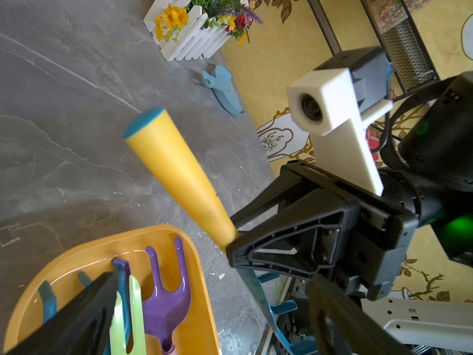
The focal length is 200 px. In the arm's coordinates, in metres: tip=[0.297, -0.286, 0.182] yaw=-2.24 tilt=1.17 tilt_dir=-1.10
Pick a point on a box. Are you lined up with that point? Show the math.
Box: at (106, 243)
Where the gripper would land if it went straight down: (85, 289)
Offset right in the picture ≈ -0.013 m (as if seen from straight overhead; perspective puts the point's pixel right of the landing spot)
Offset up in the picture ≈ 0.032 m
Picture right, in the arm's axes = (cos(yaw), sin(yaw)) = (cos(-2.24), sin(-2.24)) = (-0.620, -0.784)
Picture up, in the arm's axes = (-sin(yaw), cos(yaw)) = (0.784, -0.620)
Move = offset right × picture right + offset up × picture up = -0.013 × (-0.620, -0.784) + 0.032 × (0.784, -0.620) = (0.033, -0.010) m
Goal = tip + move = (0.297, -0.286) + (0.033, -0.010) = (0.330, -0.296) m
Length of the move = √(0.033² + (-0.010)²) = 0.034 m
Lined up (within 0.02 m)? 0.034 ≥ 0.02, so no
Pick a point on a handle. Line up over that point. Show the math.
Handle: at (177, 166)
Where the gripper would land if it went straight down: (85, 289)
Offset right in the picture ≈ -0.029 m (as if seen from straight overhead; perspective puts the point's pixel right of the landing spot)
Offset up in the picture ≈ 0.046 m
Picture right, in the arm's axes = (cos(yaw), sin(yaw)) = (cos(-2.24), sin(-2.24)) = (-0.620, -0.784)
Picture up, in the arm's axes = (-sin(yaw), cos(yaw)) = (0.784, -0.620)
Move = offset right × picture right + offset up × picture up = -0.029 × (-0.620, -0.784) + 0.046 × (0.784, -0.620) = (0.054, -0.006) m
Goal = tip + move = (0.297, -0.286) + (0.054, -0.006) = (0.351, -0.292) m
Length of the move = √(0.054² + (-0.006)²) = 0.054 m
Lined up to begin with (within 0.02 m)? 0.054 ≥ 0.02, so no
